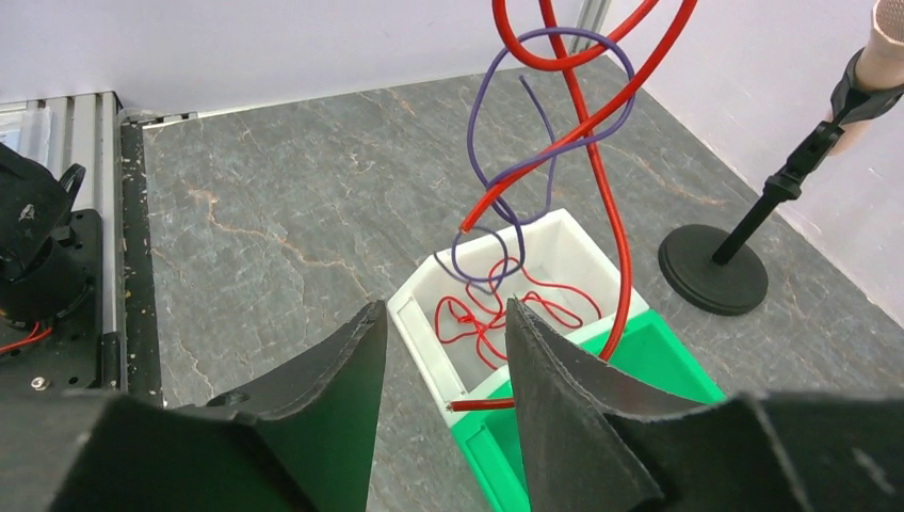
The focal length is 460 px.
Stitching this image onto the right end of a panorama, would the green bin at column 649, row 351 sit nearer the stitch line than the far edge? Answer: no
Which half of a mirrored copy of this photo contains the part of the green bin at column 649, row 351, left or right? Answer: left
